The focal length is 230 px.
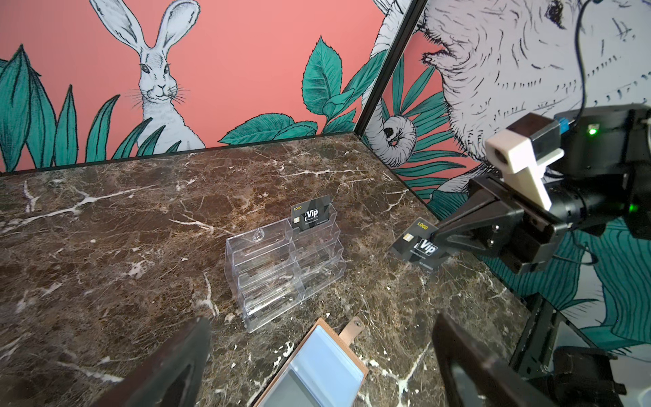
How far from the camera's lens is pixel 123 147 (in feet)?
1.606

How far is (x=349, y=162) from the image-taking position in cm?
73.7

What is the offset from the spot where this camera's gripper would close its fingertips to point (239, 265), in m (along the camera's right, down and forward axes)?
(-0.118, 0.043, 0.239)

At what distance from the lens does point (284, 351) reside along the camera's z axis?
345 millimetres

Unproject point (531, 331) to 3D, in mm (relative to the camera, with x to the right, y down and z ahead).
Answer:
(482, 285, 519)

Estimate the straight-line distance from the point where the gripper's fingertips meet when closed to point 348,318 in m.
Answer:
0.353

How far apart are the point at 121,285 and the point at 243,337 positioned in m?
0.192

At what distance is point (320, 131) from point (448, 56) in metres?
0.433

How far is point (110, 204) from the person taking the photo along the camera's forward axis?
0.404 metres

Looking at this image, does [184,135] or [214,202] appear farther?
[184,135]

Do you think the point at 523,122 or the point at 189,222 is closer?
the point at 523,122

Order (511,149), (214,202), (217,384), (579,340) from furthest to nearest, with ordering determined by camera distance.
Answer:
(579,340) → (214,202) → (217,384) → (511,149)

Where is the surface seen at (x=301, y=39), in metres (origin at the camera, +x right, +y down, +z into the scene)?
(-0.045, -0.367, 0.568)

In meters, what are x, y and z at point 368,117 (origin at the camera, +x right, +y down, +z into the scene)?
(0.192, -0.296, 0.898)

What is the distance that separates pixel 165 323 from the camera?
0.321 metres

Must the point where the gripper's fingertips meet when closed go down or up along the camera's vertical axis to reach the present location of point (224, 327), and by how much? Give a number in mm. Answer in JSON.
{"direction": "down", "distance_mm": 131}

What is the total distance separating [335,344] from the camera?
1.196 feet

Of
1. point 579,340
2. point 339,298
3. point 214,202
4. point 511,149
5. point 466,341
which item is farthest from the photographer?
point 579,340

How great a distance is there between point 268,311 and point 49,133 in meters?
0.487

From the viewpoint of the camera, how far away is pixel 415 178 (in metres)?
0.808

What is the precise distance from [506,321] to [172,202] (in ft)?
2.480

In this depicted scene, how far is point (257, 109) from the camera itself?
623 millimetres

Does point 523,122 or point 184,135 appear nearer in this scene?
point 523,122

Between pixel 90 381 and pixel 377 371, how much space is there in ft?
1.235

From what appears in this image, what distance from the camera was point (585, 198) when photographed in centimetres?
24.4

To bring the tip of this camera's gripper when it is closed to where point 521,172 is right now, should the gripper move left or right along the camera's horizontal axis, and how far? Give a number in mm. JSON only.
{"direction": "right", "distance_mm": 197}

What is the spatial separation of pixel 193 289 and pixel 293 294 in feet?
0.527
